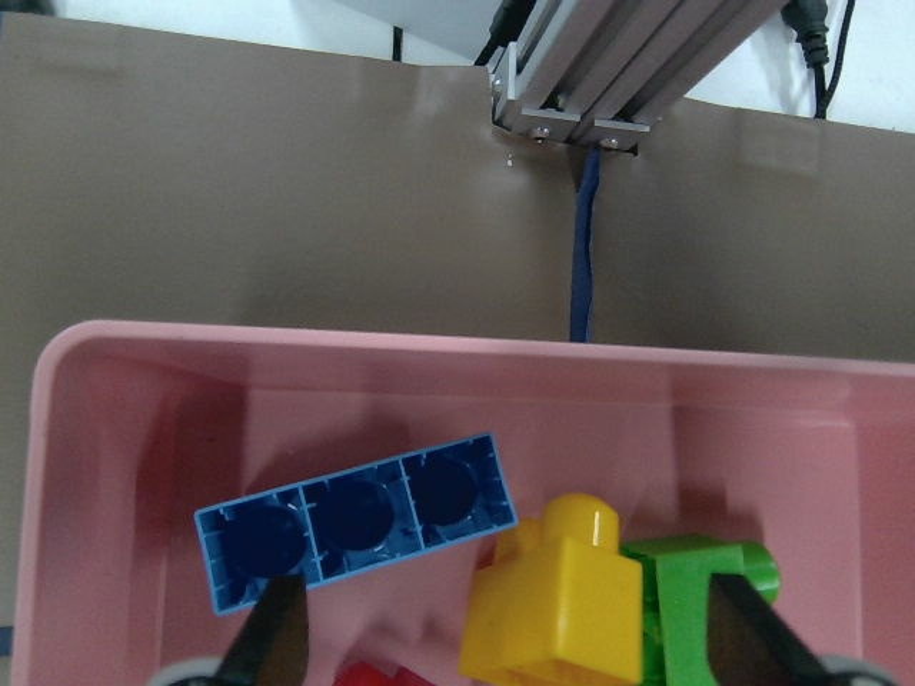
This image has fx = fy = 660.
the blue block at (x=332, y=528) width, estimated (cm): 3.3
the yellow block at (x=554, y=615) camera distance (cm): 21.1
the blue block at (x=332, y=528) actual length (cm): 10.0
